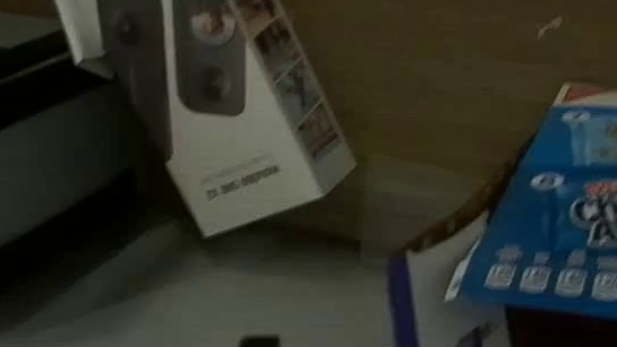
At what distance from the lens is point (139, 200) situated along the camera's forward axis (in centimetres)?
70.1

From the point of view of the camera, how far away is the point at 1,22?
0.669 m

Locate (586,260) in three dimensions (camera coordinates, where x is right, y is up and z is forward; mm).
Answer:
(113, -35, 329)

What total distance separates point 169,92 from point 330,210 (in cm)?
15.1

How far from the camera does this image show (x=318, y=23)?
0.585 metres

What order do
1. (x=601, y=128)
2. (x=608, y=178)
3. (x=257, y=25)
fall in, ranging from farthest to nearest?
1. (x=257, y=25)
2. (x=601, y=128)
3. (x=608, y=178)

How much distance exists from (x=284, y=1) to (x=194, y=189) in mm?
146

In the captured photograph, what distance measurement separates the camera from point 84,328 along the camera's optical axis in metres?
0.576

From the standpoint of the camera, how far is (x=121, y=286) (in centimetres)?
62.3

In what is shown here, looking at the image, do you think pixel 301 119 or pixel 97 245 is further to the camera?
pixel 97 245

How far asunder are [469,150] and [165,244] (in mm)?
261

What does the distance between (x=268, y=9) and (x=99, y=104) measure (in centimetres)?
15.1

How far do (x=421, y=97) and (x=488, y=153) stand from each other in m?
0.059

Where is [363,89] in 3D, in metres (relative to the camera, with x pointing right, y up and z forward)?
(0.039, 0.058, 0.588)

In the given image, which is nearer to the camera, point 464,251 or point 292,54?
point 464,251

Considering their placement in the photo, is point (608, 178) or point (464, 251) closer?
point (464, 251)

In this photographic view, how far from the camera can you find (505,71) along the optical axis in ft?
1.756

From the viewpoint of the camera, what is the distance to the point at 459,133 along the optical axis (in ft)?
1.860

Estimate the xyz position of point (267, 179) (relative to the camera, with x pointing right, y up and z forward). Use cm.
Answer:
(-2.8, -0.5, 57.3)

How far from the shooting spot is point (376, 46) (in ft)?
1.875

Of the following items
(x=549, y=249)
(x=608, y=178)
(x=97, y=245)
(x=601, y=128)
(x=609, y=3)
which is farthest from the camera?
(x=97, y=245)

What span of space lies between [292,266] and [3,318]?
0.211 m

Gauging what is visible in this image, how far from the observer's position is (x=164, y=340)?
22.07 inches
